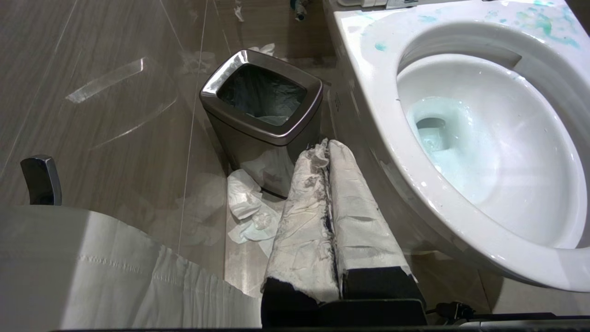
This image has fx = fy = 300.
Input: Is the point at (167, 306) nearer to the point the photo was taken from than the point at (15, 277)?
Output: No.
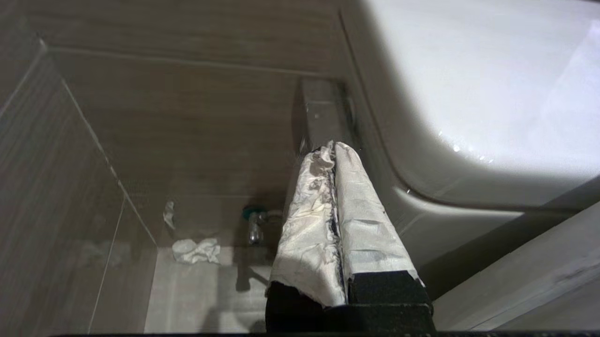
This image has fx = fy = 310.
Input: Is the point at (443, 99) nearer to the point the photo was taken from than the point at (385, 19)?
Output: Yes.
